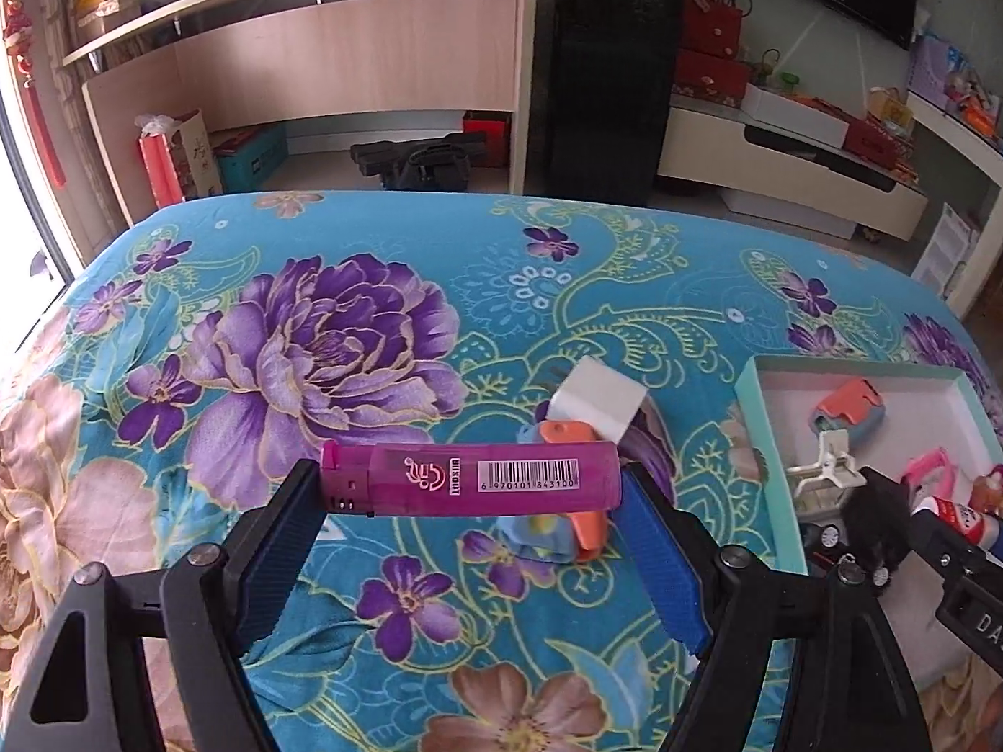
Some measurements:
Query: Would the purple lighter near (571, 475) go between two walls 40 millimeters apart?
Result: Yes.
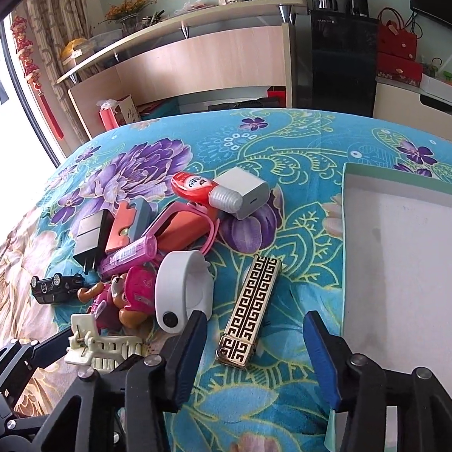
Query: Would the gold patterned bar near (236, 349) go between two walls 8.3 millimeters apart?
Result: No.
